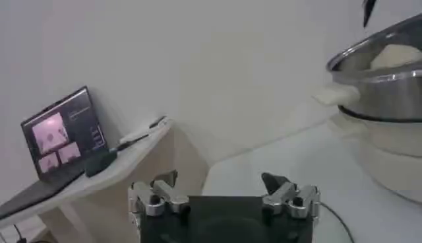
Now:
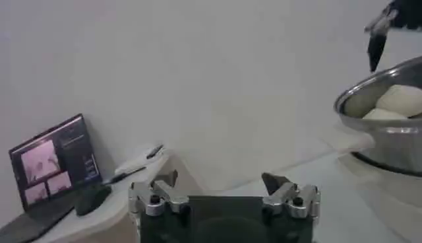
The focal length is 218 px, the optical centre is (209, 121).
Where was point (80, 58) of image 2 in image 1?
[82, 30]
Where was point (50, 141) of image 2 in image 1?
[58, 114]
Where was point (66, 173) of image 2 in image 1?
[75, 143]
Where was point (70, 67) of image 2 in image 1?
[72, 39]
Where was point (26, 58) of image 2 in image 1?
[29, 31]
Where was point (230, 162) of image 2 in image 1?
[230, 131]
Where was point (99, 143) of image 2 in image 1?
[104, 115]
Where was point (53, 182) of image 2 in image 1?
[64, 152]
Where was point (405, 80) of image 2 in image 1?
[399, 40]
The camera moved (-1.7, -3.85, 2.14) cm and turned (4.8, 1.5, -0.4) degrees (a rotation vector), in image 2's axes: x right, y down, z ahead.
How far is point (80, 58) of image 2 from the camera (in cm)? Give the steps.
In image 1: (82, 30)
Lens distortion: small
With the camera's turn undone = (82, 30) rotated by (-4.8, -1.5, 0.4) degrees = (79, 49)
Disparity in y = 49 - 58 = -9 px, too small to triangulate
Estimated depth ≈ 72.7 cm
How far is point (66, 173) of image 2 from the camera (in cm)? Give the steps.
In image 1: (75, 143)
Lens distortion: small
With the camera's turn undone = (75, 143) rotated by (-4.8, -1.5, 0.4) degrees = (65, 161)
Disparity in y = 161 - 173 = -12 px
Pixels from centre = 161 - 121 = 40 px
Depth = (focal length · move down - pixels from centre · move ahead) / disparity = (218 · (-3.85) - 40 · 2.14) / (-12) = (-839.3 - 85.6) / (-12) = -924.9 / (-12) = 77.1 cm
